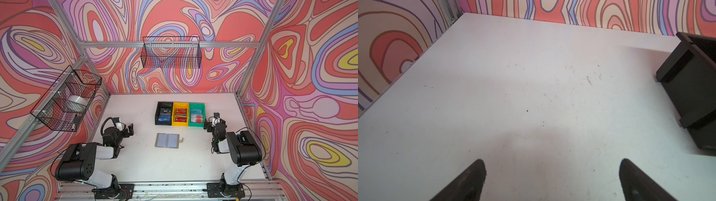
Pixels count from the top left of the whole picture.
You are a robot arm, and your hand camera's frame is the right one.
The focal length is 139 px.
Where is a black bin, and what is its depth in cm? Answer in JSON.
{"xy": [696, 87], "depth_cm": 19.8}
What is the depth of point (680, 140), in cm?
19.5
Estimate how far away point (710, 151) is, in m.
0.19
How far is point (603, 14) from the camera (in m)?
0.41
